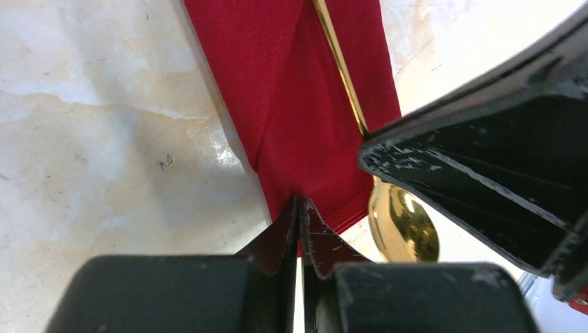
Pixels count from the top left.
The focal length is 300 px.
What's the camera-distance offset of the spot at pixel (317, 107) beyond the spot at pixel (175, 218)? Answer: 24 mm.
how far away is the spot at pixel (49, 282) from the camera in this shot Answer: 100 mm.
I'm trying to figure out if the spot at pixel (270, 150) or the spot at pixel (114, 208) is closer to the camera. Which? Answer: The spot at pixel (114, 208).
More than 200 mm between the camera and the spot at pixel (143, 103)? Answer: No.
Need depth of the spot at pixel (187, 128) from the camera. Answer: 115 mm.
